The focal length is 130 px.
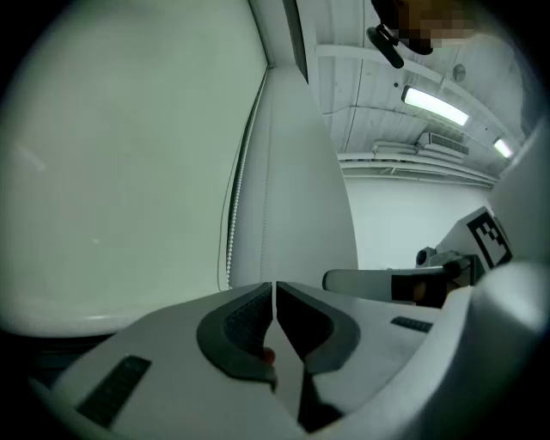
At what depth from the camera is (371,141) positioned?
1826 mm

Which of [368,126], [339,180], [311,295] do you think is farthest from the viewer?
[368,126]

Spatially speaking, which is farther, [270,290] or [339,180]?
[339,180]

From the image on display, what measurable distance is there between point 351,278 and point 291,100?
0.58 metres

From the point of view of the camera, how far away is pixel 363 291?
3.46 inches

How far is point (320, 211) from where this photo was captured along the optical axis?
0.764ft

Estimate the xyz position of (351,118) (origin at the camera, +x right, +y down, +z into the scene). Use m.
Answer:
(1.175, -1.563, 1.522)

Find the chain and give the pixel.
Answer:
(229, 245)

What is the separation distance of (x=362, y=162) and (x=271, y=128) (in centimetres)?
223.7

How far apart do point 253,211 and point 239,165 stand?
132mm

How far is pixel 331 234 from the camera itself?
21.4 cm

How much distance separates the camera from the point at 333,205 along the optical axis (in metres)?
0.23

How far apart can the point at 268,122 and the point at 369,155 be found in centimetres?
218.9

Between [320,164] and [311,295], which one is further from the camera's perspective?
[320,164]

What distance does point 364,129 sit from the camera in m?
1.65

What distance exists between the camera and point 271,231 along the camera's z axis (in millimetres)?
249

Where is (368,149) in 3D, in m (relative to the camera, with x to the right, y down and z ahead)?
(1.789, -1.346, 2.013)

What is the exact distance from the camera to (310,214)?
23.8cm
